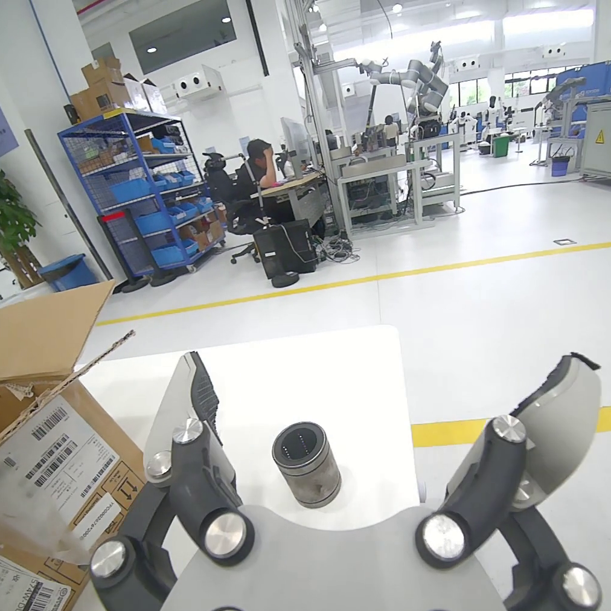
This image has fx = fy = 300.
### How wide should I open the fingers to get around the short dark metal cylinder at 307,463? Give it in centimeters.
4.6

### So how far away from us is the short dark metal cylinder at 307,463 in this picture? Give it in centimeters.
25.1

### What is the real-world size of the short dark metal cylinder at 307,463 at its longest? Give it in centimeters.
8.1

